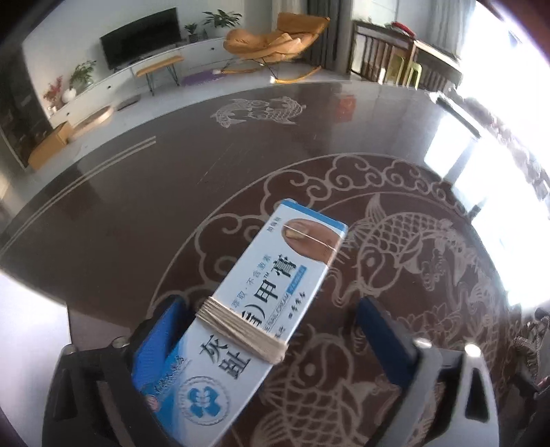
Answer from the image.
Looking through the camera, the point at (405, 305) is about 4.1 in away.
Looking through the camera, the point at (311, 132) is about 7.4 in away.
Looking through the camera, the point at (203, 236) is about 5.2 in away.
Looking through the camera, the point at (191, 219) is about 5.4 in away.
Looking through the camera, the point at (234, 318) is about 3.2 in away.
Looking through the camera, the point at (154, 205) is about 5.7 in away.
